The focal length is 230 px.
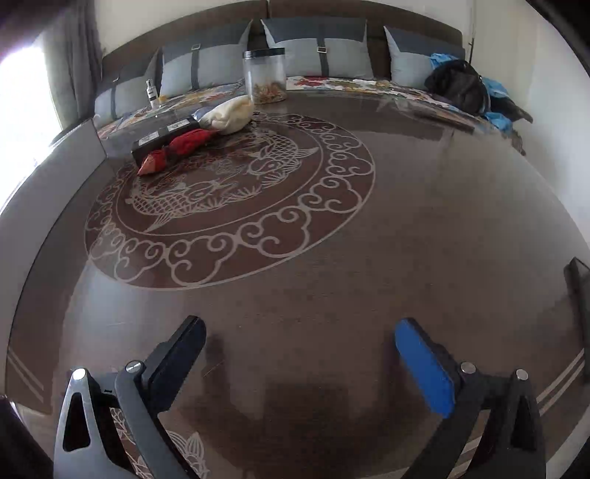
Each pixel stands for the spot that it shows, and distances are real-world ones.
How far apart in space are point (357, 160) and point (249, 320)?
19.4 cm

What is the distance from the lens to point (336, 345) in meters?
0.114

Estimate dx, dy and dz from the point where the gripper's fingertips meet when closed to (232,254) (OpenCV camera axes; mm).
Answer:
(-47, -35, 23)

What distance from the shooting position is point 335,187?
0.639 feet

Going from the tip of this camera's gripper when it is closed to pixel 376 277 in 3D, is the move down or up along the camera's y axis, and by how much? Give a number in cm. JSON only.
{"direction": "up", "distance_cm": 2.1}

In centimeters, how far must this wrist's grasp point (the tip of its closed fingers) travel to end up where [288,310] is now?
0.8

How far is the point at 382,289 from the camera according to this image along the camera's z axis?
133mm

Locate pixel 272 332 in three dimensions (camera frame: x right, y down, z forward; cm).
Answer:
(-1.4, 4.4, 12.0)

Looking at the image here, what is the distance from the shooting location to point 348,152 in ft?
0.772

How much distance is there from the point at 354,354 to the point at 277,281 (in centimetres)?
6.3

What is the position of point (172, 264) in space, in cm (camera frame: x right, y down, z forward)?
(-9.3, 0.8, 14.9)

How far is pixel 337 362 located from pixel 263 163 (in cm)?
19.8

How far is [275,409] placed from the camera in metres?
0.093

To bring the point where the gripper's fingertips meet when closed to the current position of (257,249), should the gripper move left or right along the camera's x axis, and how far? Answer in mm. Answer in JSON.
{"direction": "left", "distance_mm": 30}

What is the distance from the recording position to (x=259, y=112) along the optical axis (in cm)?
33.9

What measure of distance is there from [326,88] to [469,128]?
583 mm

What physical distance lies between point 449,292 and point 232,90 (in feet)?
3.466

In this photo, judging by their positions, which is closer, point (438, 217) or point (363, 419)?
point (363, 419)

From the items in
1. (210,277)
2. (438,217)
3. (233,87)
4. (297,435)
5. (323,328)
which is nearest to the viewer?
(297,435)

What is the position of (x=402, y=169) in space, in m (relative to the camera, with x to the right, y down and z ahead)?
(0.112, -0.091, 0.216)

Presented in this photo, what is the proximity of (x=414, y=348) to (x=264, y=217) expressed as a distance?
0.137 m

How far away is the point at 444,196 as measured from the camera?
0.190 m

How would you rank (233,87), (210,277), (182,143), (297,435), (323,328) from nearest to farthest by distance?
(297,435)
(323,328)
(210,277)
(182,143)
(233,87)

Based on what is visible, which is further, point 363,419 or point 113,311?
point 113,311

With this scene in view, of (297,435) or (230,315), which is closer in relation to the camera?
(297,435)

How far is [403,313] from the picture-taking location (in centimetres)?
12.3

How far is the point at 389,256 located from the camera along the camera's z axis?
5.83 inches
